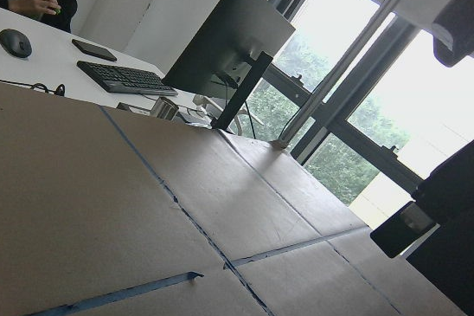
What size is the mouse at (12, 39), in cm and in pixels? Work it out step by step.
Real size ~ 8.7 cm
Edges: (3, 30), (28, 55)
Size in the image = sqrt((28 - 3)**2 + (55 - 30)**2) = 35 px
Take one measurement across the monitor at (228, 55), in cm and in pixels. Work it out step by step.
Real size ~ 30.8 cm
Edges: (201, 94), (267, 2)
Size in the image = sqrt((267 - 201)**2 + (94 - 2)**2) = 113 px
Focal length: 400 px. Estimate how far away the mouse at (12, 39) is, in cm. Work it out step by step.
Distance = focal length * real size / size in the image = 400 * 8.7 / 35 = 99.4 cm
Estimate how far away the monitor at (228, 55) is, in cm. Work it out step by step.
Distance = focal length * real size / size in the image = 400 * 30.8 / 113 = 109.0 cm
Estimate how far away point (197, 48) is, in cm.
101.6
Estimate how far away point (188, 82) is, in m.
1.098
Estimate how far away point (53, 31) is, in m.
1.316
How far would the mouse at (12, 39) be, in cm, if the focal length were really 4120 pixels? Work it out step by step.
Distance = focal length * real size / size in the image = 4120 * 8.7 / 35 = 1024.1 cm
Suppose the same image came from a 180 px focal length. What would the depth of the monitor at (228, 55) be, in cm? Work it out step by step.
Distance = focal length * real size / size in the image = 180 * 30.8 / 113 = 49.1 cm
